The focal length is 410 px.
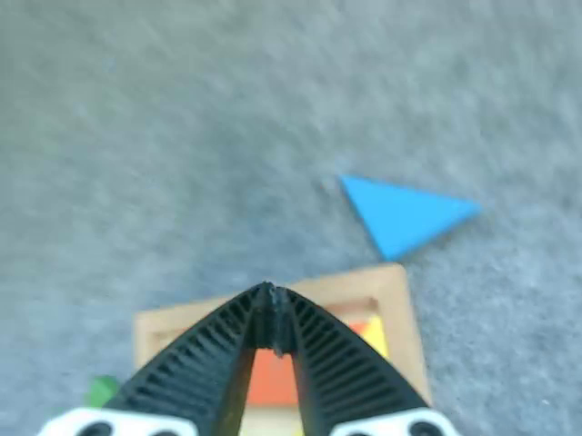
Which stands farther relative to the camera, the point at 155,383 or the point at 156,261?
the point at 156,261

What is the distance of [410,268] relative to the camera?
0.508ft

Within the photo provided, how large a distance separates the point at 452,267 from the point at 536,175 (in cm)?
4.1

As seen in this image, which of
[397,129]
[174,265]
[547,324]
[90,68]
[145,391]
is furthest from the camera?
[90,68]

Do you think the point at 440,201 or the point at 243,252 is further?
the point at 243,252

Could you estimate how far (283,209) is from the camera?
189 mm

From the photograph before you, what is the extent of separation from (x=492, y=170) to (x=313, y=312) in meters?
0.085

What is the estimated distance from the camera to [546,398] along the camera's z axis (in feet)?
0.420

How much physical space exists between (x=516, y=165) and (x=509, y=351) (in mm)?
62

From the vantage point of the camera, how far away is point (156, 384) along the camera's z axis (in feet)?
0.282

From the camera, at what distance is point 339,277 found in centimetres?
16.3

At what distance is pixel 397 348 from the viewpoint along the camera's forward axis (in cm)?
14.9

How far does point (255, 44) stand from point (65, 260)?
18.2 cm

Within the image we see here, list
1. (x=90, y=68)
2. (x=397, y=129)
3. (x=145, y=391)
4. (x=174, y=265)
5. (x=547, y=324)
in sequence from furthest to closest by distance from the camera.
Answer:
(x=90, y=68)
(x=174, y=265)
(x=397, y=129)
(x=547, y=324)
(x=145, y=391)

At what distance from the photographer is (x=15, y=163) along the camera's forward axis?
0.321m

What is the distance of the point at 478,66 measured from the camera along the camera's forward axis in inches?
6.02

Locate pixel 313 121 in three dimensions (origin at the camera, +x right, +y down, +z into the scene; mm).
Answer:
(12, -42, 188)

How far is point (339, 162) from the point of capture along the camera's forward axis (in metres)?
0.178

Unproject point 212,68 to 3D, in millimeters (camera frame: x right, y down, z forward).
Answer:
(-41, -79, 226)

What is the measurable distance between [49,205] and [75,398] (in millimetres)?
128

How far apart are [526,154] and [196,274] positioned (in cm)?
15.3

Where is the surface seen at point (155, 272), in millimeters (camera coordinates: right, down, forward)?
(-72, 32, 224)

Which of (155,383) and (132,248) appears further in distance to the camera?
(132,248)
